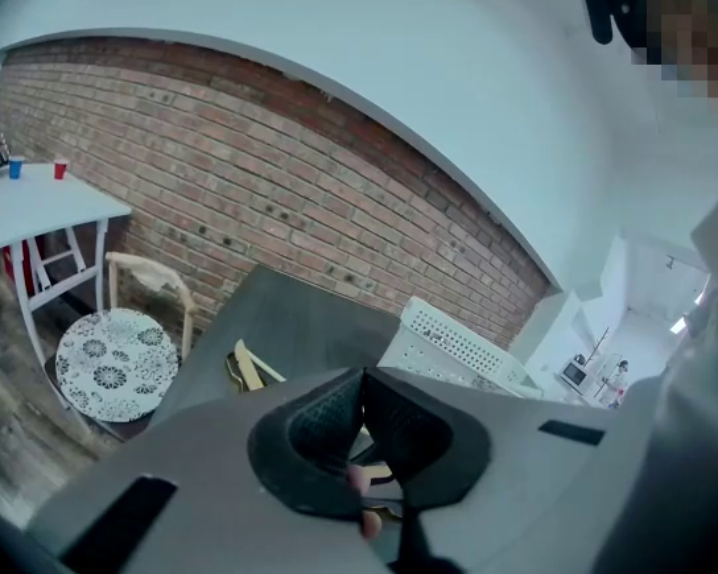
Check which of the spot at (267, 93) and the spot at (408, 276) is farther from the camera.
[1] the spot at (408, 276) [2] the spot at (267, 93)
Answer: [1]
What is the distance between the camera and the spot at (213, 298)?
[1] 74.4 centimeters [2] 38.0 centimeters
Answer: [1]
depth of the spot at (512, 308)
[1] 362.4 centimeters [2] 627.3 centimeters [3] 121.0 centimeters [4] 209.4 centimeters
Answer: [3]
